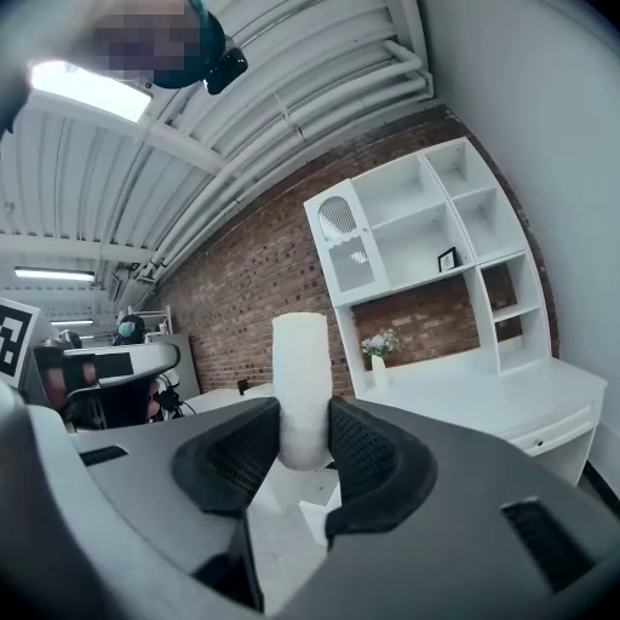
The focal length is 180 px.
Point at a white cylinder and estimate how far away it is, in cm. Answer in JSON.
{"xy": [300, 337], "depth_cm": 10.6}
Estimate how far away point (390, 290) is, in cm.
78.1
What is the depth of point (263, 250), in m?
1.530
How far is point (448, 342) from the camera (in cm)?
89.7
